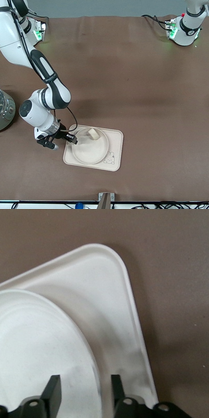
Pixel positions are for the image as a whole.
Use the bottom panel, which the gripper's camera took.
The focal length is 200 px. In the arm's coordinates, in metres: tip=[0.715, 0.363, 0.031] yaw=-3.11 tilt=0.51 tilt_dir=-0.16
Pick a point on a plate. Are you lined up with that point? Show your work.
Plate: pixel (19, 342)
Going straight down, the gripper lands at: (94, 379)
Gap right in the picture ~ -0.092 m
Gap up in the picture ~ 0.027 m
Picture right, in the arm's axes = (cos(yaw), sin(yaw)) = (cos(-3.11), sin(-3.11)) = (-1.000, -0.032)
Picture up, in the arm's axes = (-sin(yaw), cos(yaw)) = (0.032, -1.000)
Move = gap right * picture right + gap up * picture up = -0.092 * (-1.000, -0.032) + 0.027 * (0.032, -1.000) = (0.093, -0.024) m
New position = tip + move = (0.715, 0.363) + (0.093, -0.024) = (0.808, 0.339) m
Distance to move = sqrt(0.093**2 + (-0.024)**2) = 0.096 m
Lined up (within 0.02 m)? 0.096 >= 0.02, so no
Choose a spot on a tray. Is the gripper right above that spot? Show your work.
Tray: pixel (107, 290)
Going straight down, the gripper lands at: (94, 379)
Gap right in the picture ~ 0.009 m
Gap up in the picture ~ 0.079 m
Picture right, in the arm's axes = (cos(yaw), sin(yaw)) = (cos(-3.11), sin(-3.11)) = (-1.000, -0.032)
Picture up, in the arm's axes = (-sin(yaw), cos(yaw)) = (0.032, -1.000)
Move = gap right * picture right + gap up * picture up = 0.009 * (-1.000, -0.032) + 0.079 * (0.032, -1.000) = (-0.006, -0.079) m
New position = tip + move = (0.715, 0.363) + (-0.006, -0.079) = (0.709, 0.284) m
Distance to move = sqrt((-0.006)**2 + (-0.079)**2) = 0.079 m
Lined up (within 0.02 m)? 0.079 >= 0.02, so no
